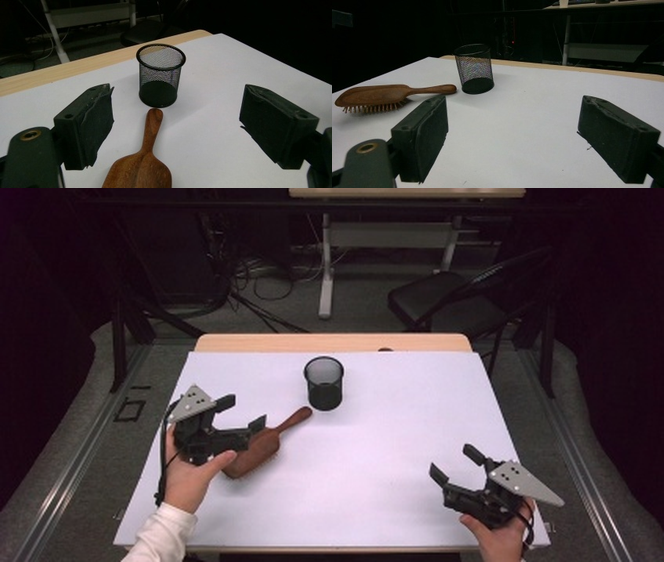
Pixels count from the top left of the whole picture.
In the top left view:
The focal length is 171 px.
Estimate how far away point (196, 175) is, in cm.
25.4
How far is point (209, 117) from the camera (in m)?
0.340
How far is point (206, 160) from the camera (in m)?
0.273
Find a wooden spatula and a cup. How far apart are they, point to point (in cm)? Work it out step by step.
Wooden spatula: at (144, 164), depth ≈ 21.7 cm
Cup: at (160, 74), depth ≈ 28.9 cm
Difference across the image ≈ 12.6 cm
Depth difference = 28.9 - 21.7 = 7.2 cm
Straight-line distance = √(difference across the image² + depth difference²) = √(12.6² + 7.2²) = 14.5 cm
